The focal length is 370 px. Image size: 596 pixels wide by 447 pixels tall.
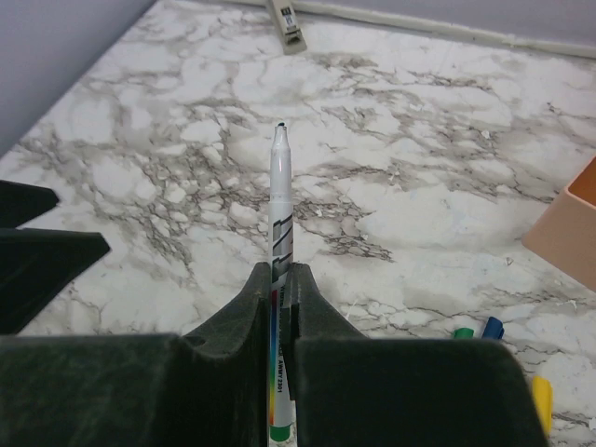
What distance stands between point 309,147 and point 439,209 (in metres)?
0.162

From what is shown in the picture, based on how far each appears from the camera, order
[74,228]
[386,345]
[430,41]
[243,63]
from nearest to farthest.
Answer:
[386,345] → [74,228] → [430,41] → [243,63]

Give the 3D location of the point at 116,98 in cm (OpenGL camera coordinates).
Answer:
(-26.9, 18.7, -53.6)

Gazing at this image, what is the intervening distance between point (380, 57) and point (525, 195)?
0.261 metres

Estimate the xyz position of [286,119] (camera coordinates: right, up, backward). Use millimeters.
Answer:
(-17, 132, -460)

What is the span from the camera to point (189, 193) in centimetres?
42.8

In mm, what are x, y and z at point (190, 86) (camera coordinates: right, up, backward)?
(-156, 199, -522)

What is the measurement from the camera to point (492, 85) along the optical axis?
1.426 feet

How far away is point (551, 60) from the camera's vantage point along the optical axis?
44.0cm

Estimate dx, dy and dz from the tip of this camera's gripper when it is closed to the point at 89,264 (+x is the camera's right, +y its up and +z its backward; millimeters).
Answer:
(-112, -4, -57)

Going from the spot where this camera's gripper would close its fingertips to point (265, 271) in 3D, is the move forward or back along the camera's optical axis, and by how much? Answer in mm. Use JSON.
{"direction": "back", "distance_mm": 20}

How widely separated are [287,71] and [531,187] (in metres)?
0.335

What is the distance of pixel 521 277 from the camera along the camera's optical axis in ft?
1.057

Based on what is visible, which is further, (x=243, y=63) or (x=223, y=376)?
(x=243, y=63)

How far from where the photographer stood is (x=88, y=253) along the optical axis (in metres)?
0.204

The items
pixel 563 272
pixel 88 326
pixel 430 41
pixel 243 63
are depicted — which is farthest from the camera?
pixel 243 63

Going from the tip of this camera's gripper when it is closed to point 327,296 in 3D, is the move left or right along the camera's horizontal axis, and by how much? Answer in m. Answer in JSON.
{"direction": "right", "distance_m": 0.033}

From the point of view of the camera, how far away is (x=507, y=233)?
344 mm

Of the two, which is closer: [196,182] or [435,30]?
[196,182]

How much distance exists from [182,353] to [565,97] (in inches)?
20.16

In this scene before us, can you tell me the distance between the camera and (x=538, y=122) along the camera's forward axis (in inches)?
15.70

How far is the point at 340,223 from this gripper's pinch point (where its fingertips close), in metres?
0.235

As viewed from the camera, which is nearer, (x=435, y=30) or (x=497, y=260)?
(x=497, y=260)

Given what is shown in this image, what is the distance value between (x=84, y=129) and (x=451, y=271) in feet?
1.671

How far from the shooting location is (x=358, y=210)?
0.381m

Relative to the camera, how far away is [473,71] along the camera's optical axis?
45.0 cm

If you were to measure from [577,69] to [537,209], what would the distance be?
8.19 inches
